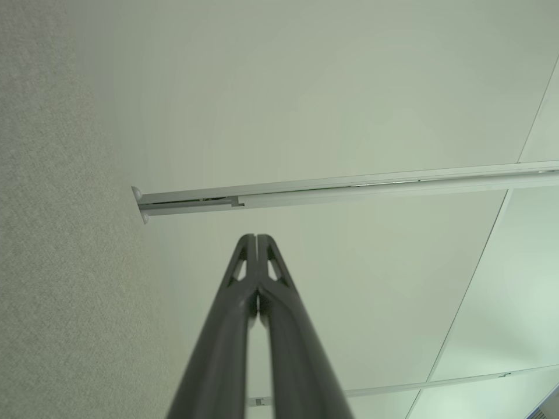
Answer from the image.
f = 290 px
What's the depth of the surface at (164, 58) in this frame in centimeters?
From the lens, the surface at (164, 58) is about 59.3 cm away.
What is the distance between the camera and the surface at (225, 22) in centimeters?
Relative to the camera, the surface at (225, 22) sits at a depth of 57.9 cm.
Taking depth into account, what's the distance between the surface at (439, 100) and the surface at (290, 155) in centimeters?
The distance of the surface at (439, 100) from the surface at (290, 155) is about 37.6 cm.
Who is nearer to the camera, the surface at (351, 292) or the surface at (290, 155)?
Of the surface at (351, 292) and the surface at (290, 155), the shallower in depth is the surface at (290, 155).
